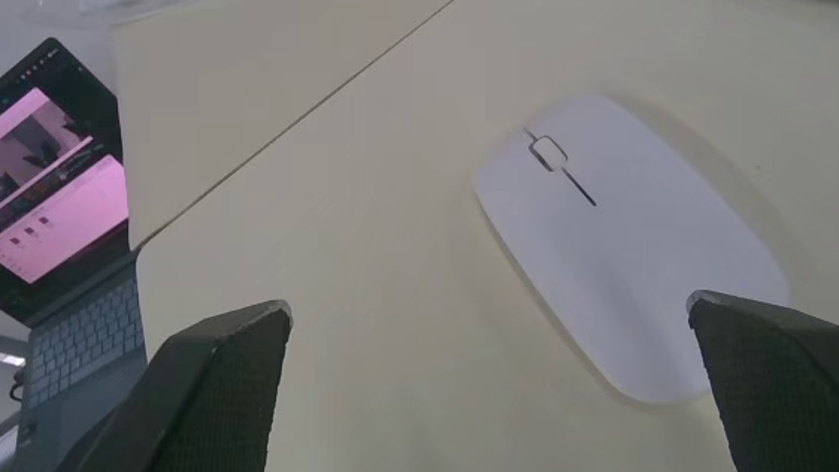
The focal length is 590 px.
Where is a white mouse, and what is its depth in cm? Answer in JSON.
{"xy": [611, 224], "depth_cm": 17.5}
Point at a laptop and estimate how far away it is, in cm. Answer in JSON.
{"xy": [47, 256], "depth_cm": 68.7}
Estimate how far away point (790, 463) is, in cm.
7.3
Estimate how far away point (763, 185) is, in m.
0.171
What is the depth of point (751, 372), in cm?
8.2
